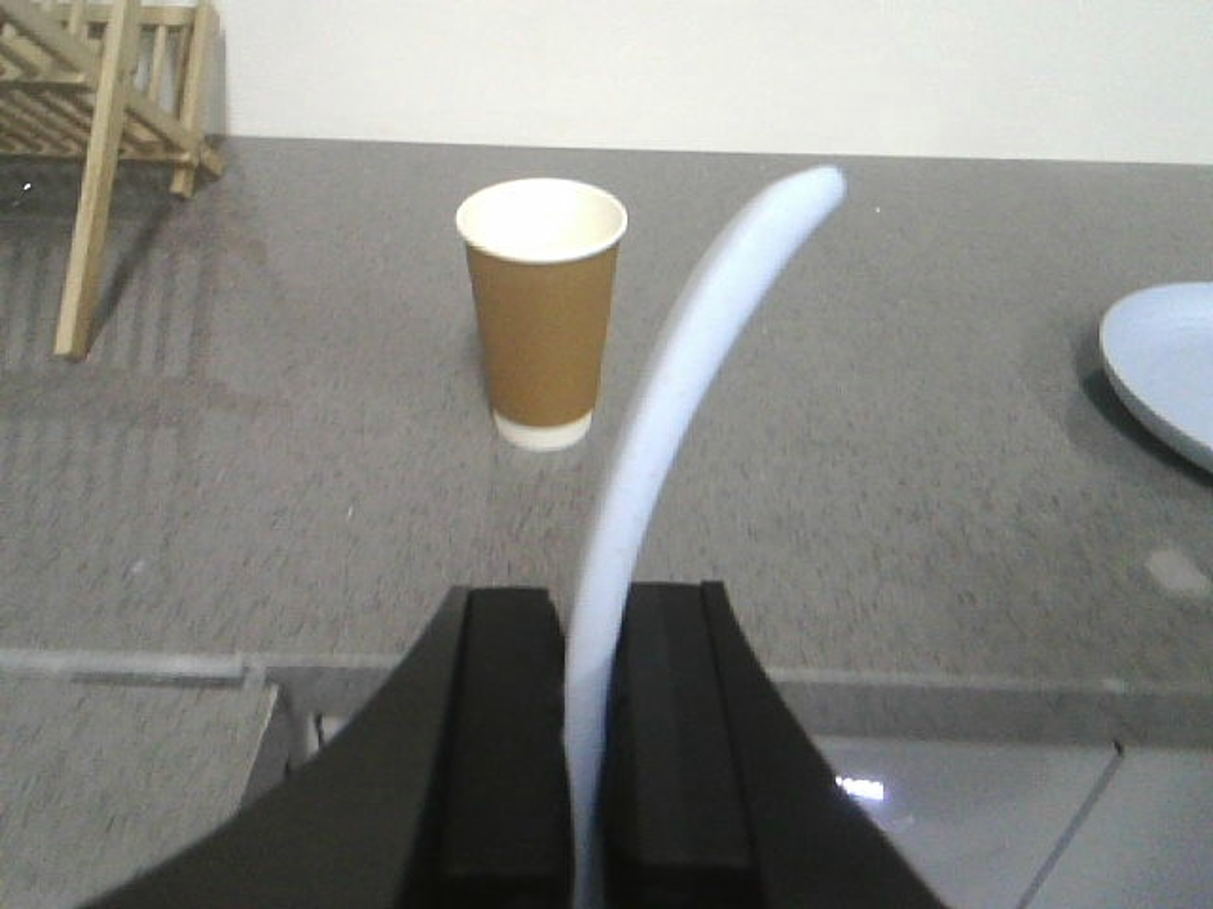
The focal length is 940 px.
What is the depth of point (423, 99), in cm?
88.6
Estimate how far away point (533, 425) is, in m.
0.530
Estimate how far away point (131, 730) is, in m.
0.393
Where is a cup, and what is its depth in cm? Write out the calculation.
Pixel: (541, 237)
Opposite edges: (533, 179), (583, 435)
Size in the image = sqrt((583 - 533)**2 + (435 - 179)**2) = 261 px
True size ~ 14.7 cm
Depth = focal length * true size / size in the image = 940 * 14.7 / 261 = 52.9 cm
